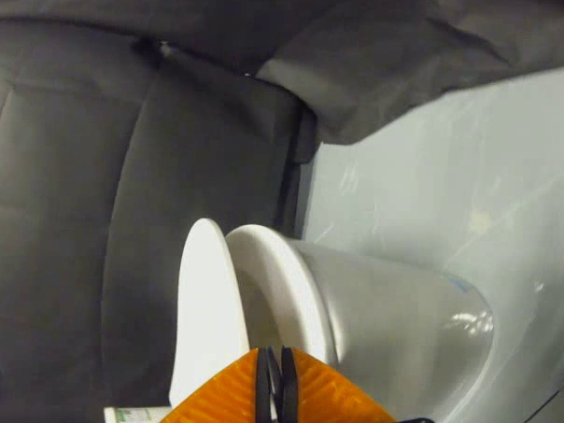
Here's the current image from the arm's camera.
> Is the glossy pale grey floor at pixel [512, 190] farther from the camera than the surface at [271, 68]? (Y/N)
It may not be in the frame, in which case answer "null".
N.
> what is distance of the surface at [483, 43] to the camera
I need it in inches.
14.9 inches.
